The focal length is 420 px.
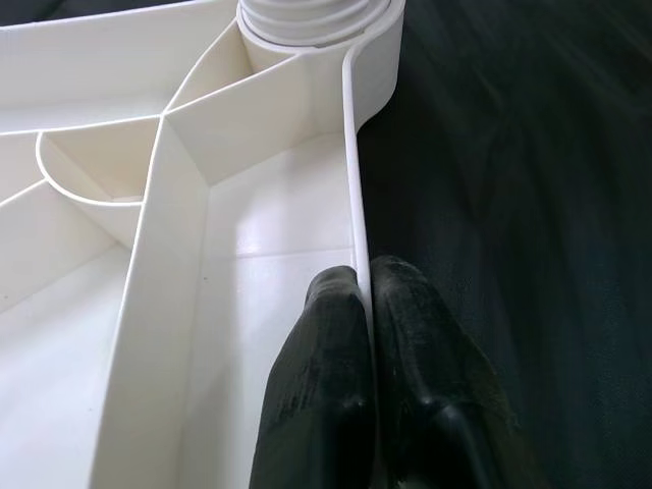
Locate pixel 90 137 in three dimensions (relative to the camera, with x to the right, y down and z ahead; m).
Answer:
(-0.093, -0.041, 0.159)

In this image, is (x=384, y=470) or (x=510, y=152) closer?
(x=384, y=470)

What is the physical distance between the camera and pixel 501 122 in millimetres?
168

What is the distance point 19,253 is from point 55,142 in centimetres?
4.5

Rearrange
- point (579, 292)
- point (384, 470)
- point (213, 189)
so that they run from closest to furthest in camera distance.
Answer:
point (384, 470), point (579, 292), point (213, 189)

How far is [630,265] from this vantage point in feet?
0.418

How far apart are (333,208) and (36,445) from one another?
0.415 feet

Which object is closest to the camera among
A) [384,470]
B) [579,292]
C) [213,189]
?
[384,470]

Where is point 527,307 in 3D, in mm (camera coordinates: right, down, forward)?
(60, 19, 127)

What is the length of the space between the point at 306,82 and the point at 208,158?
0.162 feet

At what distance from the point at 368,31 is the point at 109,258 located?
13.6 centimetres

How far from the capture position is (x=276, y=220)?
0.160 metres

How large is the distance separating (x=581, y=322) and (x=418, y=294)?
3.11 inches

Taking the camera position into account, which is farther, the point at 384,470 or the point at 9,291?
the point at 9,291

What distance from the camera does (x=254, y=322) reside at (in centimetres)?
13.8

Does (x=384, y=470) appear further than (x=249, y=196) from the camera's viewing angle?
No

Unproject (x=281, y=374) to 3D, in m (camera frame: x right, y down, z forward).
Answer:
(-0.008, 0.020, 0.063)

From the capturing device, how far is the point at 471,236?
143 millimetres

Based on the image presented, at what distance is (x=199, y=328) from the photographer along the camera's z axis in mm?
140

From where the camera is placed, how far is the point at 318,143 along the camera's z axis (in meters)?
0.178

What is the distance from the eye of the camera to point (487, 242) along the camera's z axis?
140mm

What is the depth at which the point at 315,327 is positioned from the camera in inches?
2.62

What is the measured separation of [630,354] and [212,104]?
15.5 centimetres
